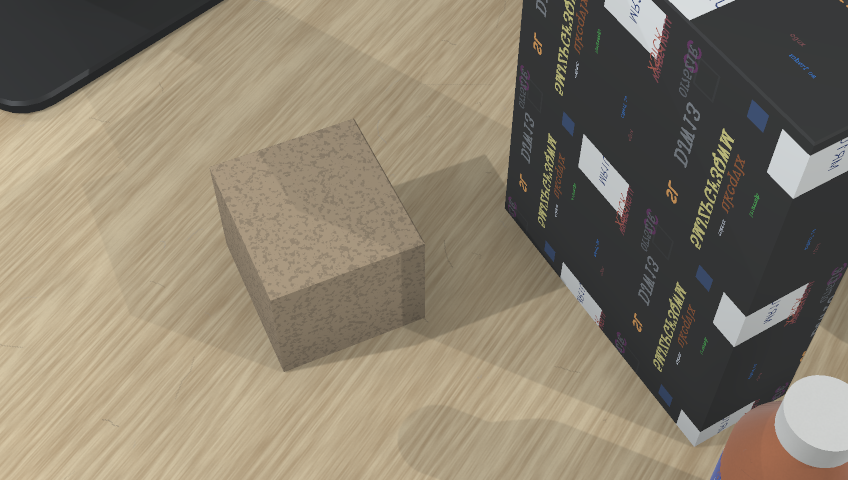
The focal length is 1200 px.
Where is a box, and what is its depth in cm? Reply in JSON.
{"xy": [321, 243], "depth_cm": 54.6}
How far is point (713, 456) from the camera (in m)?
0.553
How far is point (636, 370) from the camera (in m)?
0.576
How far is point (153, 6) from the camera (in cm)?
71.7
